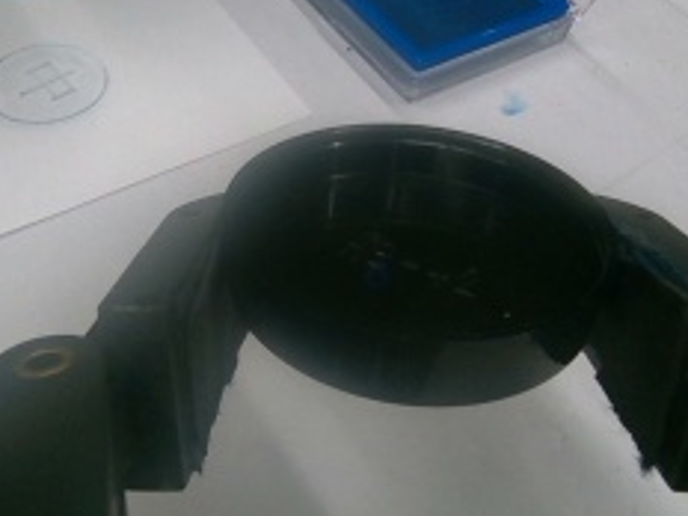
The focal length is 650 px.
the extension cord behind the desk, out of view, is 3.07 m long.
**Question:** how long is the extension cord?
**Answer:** 3.07 m

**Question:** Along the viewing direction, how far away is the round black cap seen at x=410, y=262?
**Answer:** 90 mm

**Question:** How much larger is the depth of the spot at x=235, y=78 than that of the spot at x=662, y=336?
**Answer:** 156 mm

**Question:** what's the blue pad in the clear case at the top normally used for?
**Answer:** it looks like an ink pad, which is used to put ink on a stamp.

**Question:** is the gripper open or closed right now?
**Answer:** it's closed on a round black object, with the jaws held apart by it.

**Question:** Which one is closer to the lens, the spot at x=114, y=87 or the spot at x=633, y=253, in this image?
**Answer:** the spot at x=633, y=253

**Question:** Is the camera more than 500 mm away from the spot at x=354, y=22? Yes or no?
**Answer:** no

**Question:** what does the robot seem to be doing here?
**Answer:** it seems to be stamping a round mark onto paper.

